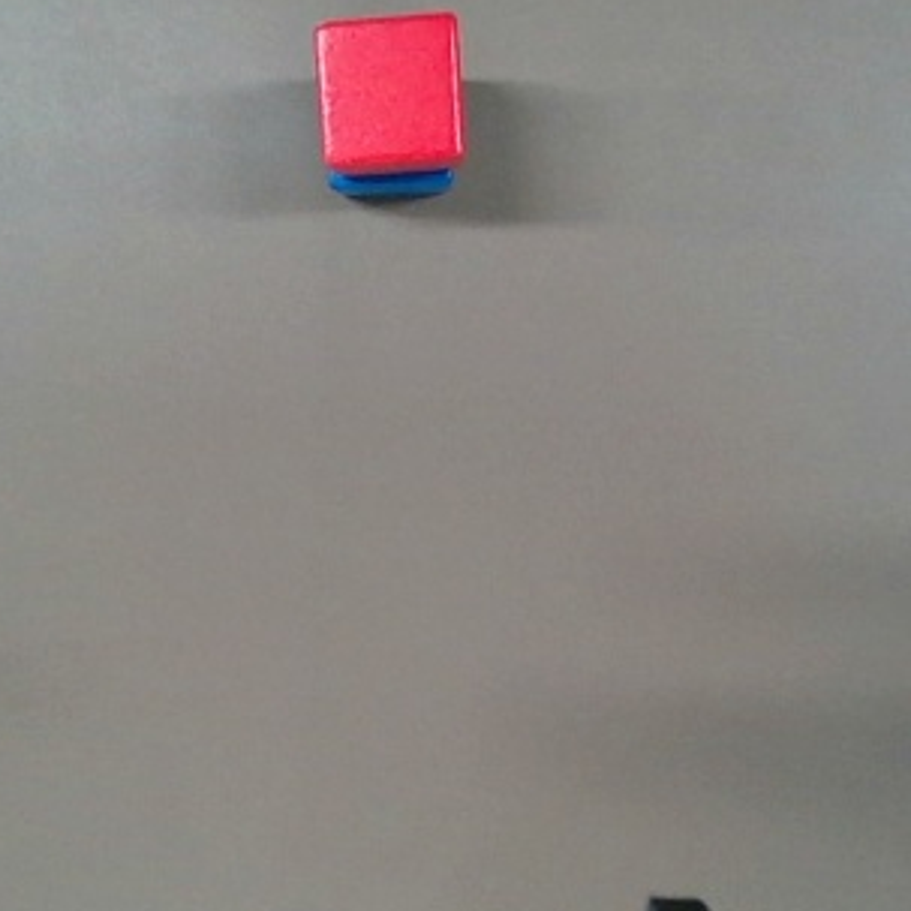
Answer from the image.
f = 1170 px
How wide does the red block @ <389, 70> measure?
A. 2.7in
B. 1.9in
B. 1.9in
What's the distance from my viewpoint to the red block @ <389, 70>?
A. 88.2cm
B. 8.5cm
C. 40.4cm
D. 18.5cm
C. 40.4cm
